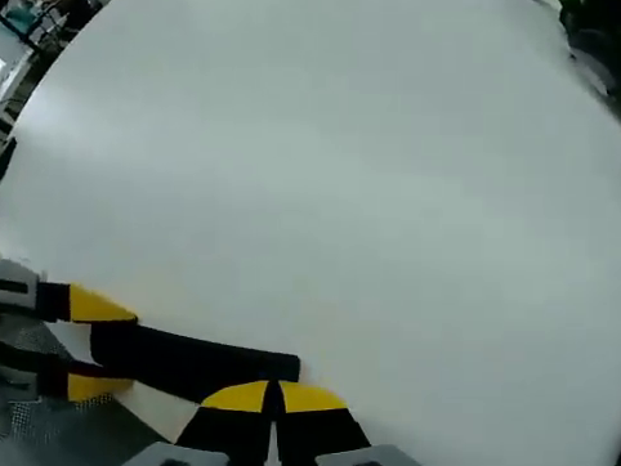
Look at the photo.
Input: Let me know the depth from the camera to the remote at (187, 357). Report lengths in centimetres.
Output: 12.4 centimetres
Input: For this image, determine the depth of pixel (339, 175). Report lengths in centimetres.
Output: 14.9 centimetres
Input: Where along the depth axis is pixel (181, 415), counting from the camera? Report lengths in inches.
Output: 4.9 inches
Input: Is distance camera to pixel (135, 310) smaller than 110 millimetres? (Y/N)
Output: N
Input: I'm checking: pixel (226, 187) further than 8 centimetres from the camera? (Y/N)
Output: Y
